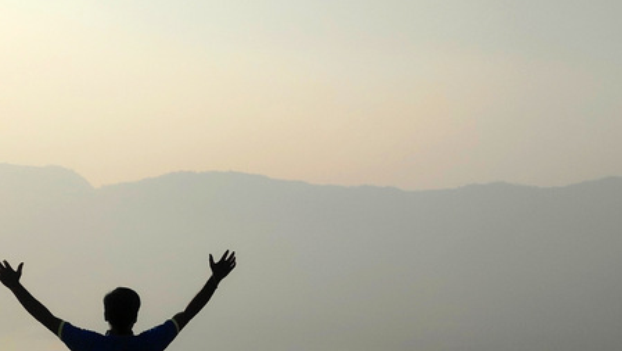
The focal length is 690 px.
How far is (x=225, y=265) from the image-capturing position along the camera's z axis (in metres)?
5.49

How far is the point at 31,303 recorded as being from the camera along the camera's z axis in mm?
4835

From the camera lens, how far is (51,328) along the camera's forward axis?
4.71m

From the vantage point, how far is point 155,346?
16.1 feet

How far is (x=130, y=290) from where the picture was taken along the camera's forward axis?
5.13 metres

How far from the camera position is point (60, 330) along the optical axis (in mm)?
4769
